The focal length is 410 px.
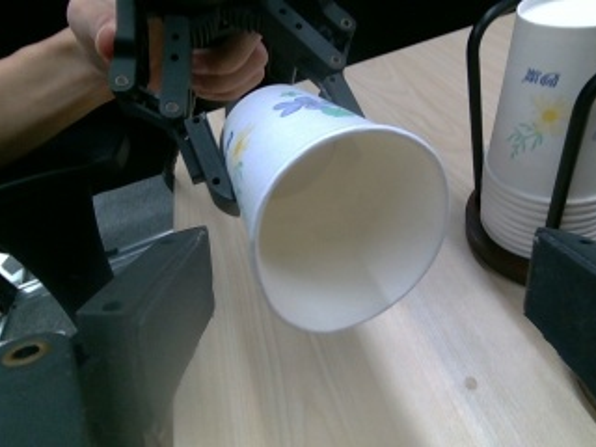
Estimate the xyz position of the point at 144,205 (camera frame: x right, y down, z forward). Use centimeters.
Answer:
(-60.0, -7.0, 164.7)

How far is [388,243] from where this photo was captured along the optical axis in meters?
0.153

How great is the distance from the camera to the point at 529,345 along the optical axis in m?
0.194

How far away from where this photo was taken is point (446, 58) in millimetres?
451

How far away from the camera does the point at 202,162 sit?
0.524 ft

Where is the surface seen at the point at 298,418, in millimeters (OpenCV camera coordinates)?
(1, 97, 201)

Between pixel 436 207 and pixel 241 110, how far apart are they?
0.084m

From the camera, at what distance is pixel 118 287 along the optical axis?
0.072m

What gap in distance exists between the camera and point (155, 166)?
1516 millimetres

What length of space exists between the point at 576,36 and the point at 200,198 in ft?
0.977

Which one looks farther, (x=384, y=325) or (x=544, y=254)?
(x=384, y=325)

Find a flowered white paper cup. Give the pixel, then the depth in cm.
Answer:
[339, 224], 17.2 cm

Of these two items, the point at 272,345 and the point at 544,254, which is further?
the point at 272,345

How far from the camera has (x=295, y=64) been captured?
0.194 m

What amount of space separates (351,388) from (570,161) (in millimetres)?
148

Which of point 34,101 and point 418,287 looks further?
point 34,101

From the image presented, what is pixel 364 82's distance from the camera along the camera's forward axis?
1.489 ft

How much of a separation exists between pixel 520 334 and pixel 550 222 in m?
0.060
